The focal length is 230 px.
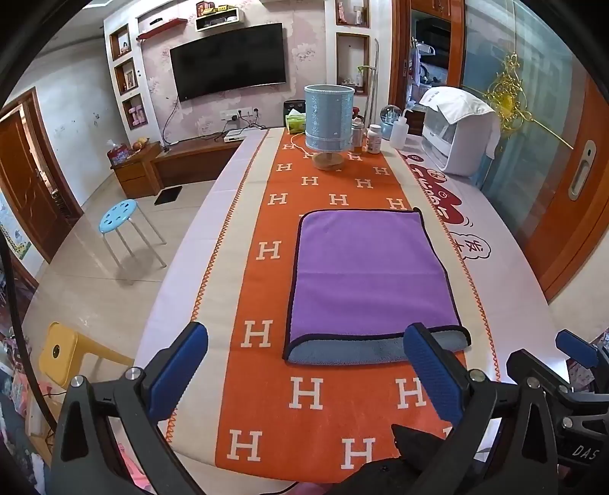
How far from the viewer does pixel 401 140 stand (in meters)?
0.767

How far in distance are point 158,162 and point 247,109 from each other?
1059mm

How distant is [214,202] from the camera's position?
0.580m

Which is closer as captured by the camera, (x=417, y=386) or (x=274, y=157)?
(x=417, y=386)

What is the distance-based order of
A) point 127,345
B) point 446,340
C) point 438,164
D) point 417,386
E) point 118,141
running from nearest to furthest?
point 417,386, point 446,340, point 438,164, point 127,345, point 118,141

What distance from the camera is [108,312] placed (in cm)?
119.5

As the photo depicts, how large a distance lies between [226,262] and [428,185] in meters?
0.604

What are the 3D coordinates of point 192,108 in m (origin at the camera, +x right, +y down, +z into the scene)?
(-1.144, -1.542, 1.857)

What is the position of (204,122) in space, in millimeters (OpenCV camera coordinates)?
(-1036, -1421, 1995)

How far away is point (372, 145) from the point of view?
2.383 ft

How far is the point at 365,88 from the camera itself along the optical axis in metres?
1.671

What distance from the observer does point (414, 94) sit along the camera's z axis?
131.1 cm

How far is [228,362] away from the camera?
31.1 cm

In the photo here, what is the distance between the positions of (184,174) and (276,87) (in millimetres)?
1262

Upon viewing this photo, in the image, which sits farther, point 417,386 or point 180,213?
point 180,213

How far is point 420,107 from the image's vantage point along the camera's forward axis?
138.4 centimetres

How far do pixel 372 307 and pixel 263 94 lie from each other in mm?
2245

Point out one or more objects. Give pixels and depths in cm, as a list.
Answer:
- orange runner (263, 289): 39.8 cm
